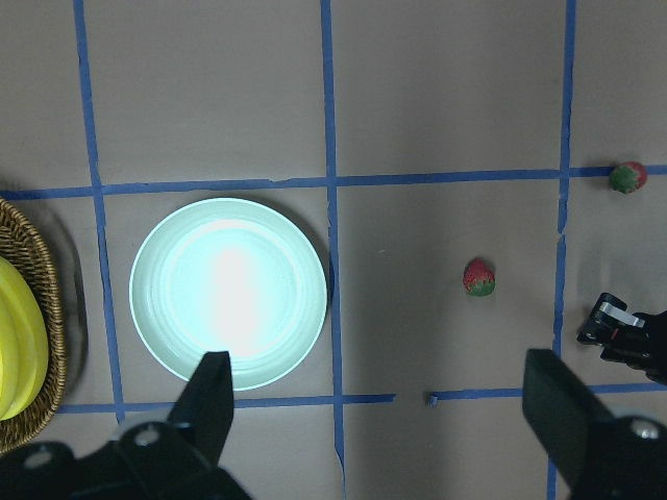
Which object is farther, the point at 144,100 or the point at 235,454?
the point at 235,454

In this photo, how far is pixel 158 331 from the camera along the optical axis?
500mm

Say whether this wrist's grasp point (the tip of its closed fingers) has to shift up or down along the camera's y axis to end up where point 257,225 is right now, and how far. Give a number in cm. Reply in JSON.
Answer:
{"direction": "up", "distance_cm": 6.1}

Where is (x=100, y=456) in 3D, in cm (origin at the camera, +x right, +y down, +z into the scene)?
(-5.0, 4.4, 10.1)

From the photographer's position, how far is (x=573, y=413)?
0.369 feet

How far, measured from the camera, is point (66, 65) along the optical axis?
1.547ft

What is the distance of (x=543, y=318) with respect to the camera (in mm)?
520

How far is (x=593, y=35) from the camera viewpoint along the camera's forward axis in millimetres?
476

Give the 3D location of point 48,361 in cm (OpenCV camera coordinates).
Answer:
(-29.6, 11.5, 48.9)

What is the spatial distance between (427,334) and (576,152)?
0.791 feet

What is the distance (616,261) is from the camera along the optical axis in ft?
1.681

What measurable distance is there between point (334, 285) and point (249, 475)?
236mm

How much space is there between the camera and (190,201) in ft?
1.619

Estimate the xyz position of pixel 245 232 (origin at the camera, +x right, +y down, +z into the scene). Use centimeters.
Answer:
(-9.8, -1.5, 49.2)

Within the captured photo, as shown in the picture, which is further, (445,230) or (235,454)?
(235,454)

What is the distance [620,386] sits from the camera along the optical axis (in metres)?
0.534

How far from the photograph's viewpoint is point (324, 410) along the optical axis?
0.531 metres

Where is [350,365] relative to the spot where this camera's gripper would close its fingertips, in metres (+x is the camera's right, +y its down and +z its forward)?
(-0.002, 0.087, 0.364)

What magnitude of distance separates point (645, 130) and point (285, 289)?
40.0cm

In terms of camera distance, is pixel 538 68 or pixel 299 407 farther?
pixel 299 407

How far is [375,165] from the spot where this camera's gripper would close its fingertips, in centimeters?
35.5

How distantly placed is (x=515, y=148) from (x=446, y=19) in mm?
143

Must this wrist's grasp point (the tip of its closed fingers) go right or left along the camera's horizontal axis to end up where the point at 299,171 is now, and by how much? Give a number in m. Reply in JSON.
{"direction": "left", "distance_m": 0.054}

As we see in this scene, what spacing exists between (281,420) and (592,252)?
0.376 metres

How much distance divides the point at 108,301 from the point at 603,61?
0.557 meters
